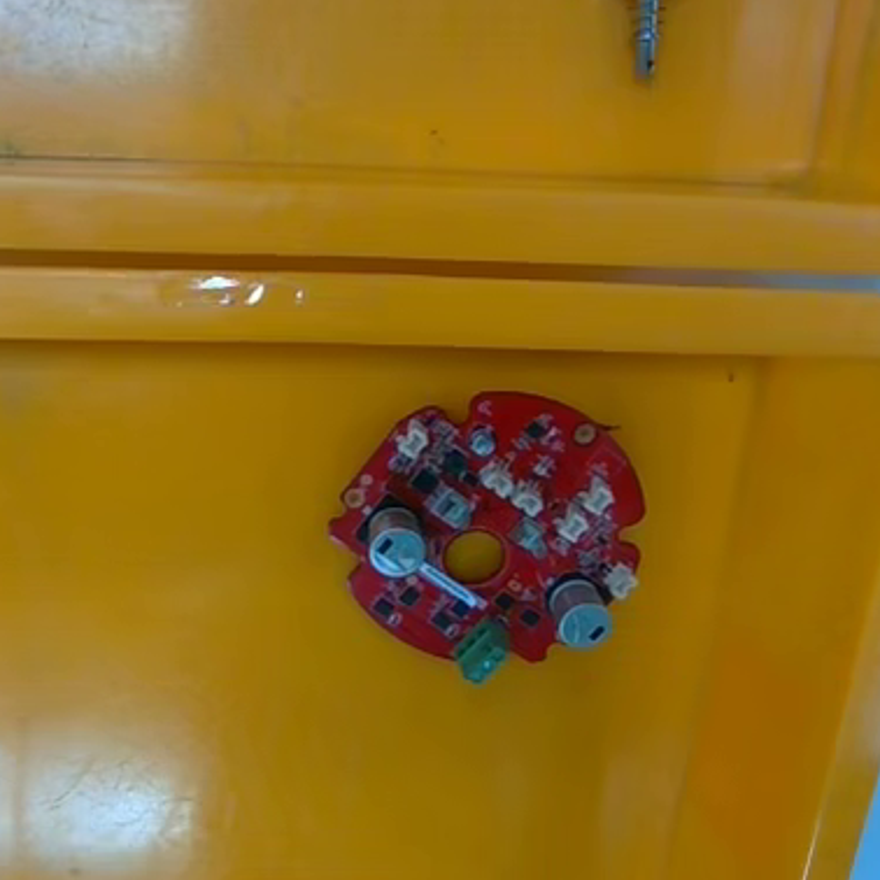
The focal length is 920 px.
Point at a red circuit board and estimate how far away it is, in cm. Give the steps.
Pixel: (566, 462)
Opposite edges: (372, 616), (608, 434)
Size in pixels = √((608 - 372)² + (616 - 434)²) = 298 px
Physical size ≈ 9.0 cm
Depth = focal length × physical size / size in pixels = 920 × 9.0 / 298 = 27.8 cm
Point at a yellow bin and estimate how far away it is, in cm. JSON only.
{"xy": [112, 208], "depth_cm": 19.2}
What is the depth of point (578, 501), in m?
0.27
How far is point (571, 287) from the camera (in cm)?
19.9
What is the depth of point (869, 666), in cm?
24.1
